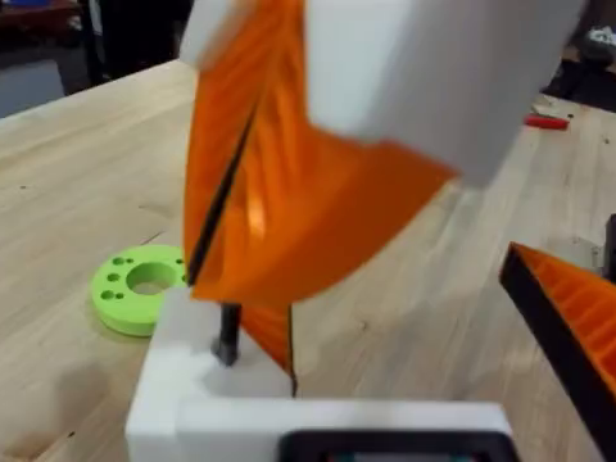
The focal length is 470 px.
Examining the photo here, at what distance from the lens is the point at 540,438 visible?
1.051 feet

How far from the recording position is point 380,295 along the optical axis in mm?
412

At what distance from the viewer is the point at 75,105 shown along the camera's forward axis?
636 mm

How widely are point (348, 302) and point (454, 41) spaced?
1.106 feet

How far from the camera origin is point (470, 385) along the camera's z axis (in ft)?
1.141

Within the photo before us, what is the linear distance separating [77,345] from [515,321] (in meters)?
0.351

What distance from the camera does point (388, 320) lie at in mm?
389

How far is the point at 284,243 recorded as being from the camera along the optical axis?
0.100m

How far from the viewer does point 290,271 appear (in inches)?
4.12

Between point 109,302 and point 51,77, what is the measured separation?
52.87 inches

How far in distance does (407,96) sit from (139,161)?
1.693 ft

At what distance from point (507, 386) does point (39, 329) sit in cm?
35.0

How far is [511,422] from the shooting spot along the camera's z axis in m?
0.328

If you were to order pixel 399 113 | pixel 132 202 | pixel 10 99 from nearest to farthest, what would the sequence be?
1. pixel 399 113
2. pixel 132 202
3. pixel 10 99

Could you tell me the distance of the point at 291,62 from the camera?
103 mm

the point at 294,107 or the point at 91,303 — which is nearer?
the point at 294,107

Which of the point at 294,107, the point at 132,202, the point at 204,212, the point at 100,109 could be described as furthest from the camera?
the point at 100,109

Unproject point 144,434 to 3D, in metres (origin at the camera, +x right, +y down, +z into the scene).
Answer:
(-0.029, 0.036, 0.081)

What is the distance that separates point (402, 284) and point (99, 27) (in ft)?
6.599

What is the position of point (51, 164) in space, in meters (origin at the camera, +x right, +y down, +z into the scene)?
(-0.287, -0.074, 0.513)

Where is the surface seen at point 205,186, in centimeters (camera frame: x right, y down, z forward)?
(-3.0, -1.3, 13.7)

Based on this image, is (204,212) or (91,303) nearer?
(204,212)

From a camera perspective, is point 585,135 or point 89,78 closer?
point 585,135
